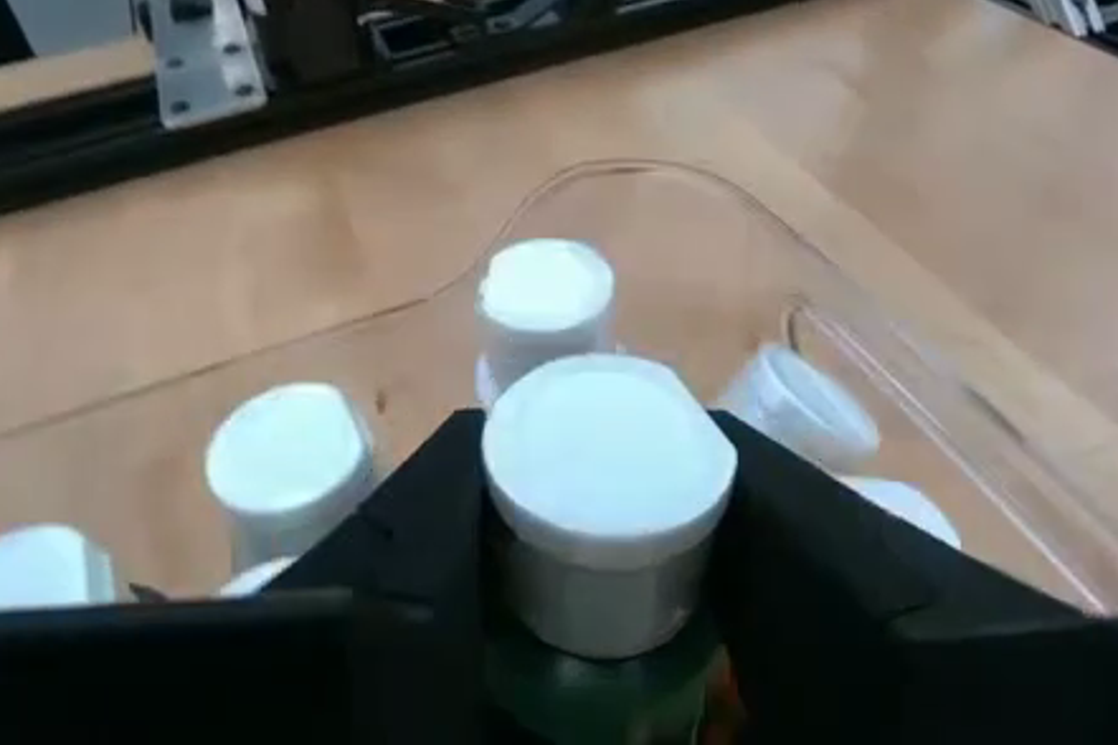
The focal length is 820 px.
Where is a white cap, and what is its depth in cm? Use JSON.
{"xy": [607, 454], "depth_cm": 8.9}
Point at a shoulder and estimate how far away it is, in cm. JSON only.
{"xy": [591, 693], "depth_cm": 8.8}
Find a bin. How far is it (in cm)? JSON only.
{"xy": [721, 216], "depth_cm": 33.3}
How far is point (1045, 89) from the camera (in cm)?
38.1
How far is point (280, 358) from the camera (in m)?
0.297
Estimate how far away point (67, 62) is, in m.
0.489
